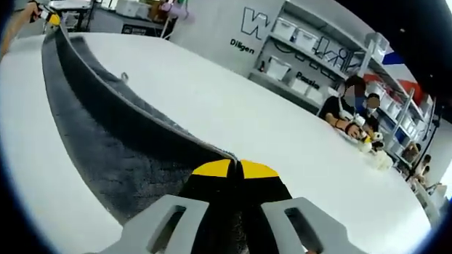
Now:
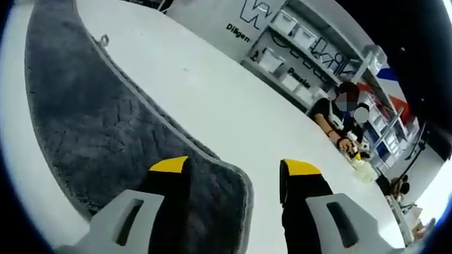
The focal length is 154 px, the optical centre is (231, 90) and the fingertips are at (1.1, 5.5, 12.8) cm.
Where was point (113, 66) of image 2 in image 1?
[137, 99]
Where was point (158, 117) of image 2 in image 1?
[185, 136]
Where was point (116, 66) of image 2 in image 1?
[139, 98]
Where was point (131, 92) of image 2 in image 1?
[156, 120]
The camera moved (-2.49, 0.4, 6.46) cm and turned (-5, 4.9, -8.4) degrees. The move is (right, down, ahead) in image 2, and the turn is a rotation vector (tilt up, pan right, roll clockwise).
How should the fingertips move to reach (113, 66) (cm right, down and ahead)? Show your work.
Same point in image 1: (137, 99)
Lens distortion: too large to triangulate
Estimated depth ~ 19.4 cm
Right of the camera ~ -19.1 cm
Down from the camera ~ -3.8 cm
From the fingertips = (right, down, depth) - fingertips = (-19.1, -3.8, 19.4) - (1.1, 5.5, 12.8) = (-20.2, -9.3, 6.6) cm
Would the fingertips close on that exact spot? no
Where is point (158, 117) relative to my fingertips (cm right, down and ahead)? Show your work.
Same point in image 1: (185, 136)
Lens distortion: small
Without the rotation = (185, 136) rotated by (5, -4.9, 8.4) degrees = (166, 115)
Disparity in x = 166 - 158 = 8 px, too small to triangulate
Estimated depth ~ 18.1 cm
Right of the camera ~ -9.4 cm
Down from the camera ~ 3.5 cm
From the fingertips = (right, down, depth) - fingertips = (-9.4, 3.5, 18.1) - (1.1, 5.5, 12.8) = (-10.5, -2.0, 5.3) cm
Would the fingertips close on that exact spot? no
